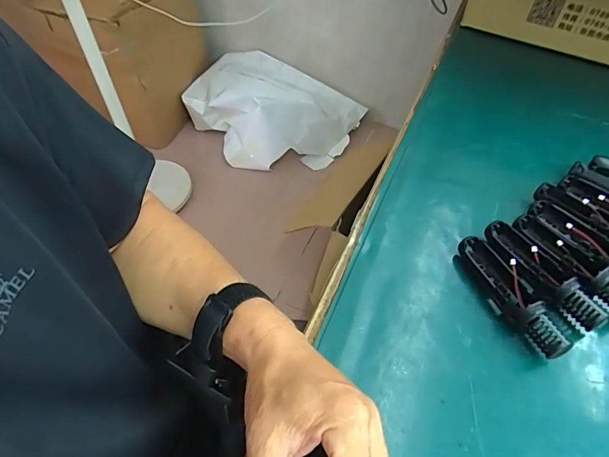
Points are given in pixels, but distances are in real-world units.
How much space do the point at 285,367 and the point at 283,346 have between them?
0.017 m

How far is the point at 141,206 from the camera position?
0.362m

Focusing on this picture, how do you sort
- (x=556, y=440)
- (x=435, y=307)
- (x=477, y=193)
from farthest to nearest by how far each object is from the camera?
(x=477, y=193) → (x=435, y=307) → (x=556, y=440)

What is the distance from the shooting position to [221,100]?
1517 millimetres

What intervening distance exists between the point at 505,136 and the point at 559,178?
3.92 inches

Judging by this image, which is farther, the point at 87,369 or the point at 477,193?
the point at 477,193

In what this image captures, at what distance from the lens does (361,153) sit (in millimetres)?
1619

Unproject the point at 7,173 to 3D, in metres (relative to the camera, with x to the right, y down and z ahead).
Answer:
(-0.147, -0.027, 0.207)

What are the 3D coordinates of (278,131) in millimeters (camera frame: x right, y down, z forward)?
(-96, -359, 1538)

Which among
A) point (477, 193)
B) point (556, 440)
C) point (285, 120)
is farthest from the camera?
point (285, 120)

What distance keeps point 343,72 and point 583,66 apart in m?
1.209

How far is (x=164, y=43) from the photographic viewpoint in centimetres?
140.3

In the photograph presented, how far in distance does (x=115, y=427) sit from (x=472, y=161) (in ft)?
1.473

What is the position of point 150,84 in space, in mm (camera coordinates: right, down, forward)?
(-543, -507, 1471)

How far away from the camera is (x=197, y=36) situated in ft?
4.992

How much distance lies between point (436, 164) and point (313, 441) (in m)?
0.357

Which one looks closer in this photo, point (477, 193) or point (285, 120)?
point (477, 193)

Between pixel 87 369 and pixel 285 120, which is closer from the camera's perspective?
pixel 87 369

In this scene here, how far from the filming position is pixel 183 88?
160.5cm

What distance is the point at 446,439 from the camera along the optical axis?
1.009 ft

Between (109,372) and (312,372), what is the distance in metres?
0.139

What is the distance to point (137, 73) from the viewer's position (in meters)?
1.416

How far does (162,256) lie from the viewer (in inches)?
13.40
